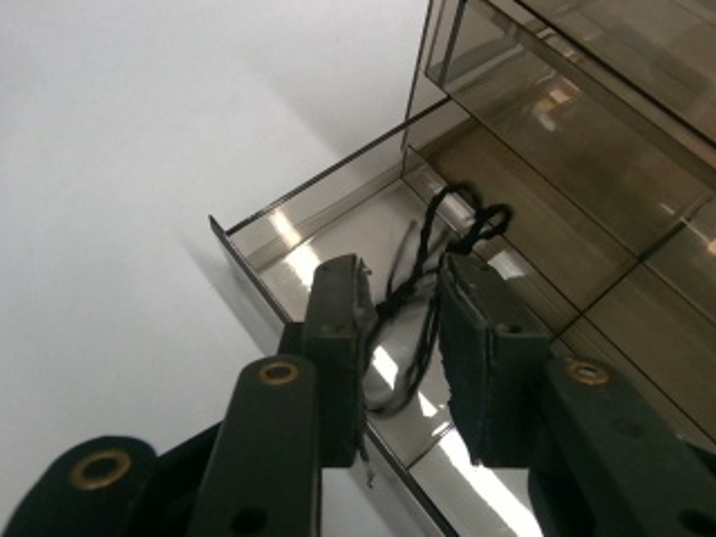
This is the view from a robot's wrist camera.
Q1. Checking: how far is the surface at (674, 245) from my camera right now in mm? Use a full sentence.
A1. Measured from the camera, the surface at (674, 245) is 108 mm away.

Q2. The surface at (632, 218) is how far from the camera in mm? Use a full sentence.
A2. Measured from the camera, the surface at (632, 218) is 114 mm away.

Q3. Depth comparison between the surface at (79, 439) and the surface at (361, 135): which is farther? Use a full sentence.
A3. Between the surface at (361, 135) and the surface at (79, 439), the one that lies farther from the camera is the surface at (361, 135).

